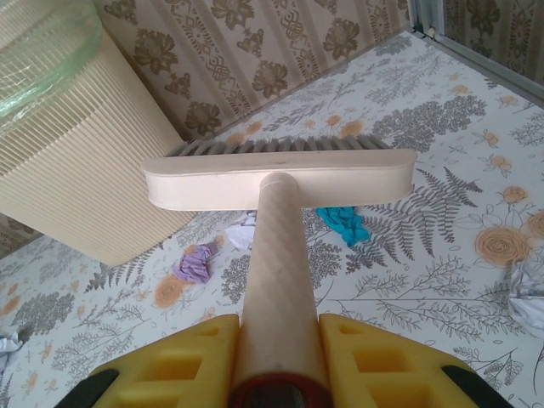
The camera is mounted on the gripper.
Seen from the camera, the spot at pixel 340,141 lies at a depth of 214 mm.
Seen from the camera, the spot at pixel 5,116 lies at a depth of 296 mm.
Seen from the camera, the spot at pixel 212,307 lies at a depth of 378 mm.
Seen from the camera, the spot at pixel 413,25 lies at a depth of 582 mm.
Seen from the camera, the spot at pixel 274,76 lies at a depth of 593 mm.
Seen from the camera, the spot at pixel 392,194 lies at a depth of 180 mm.
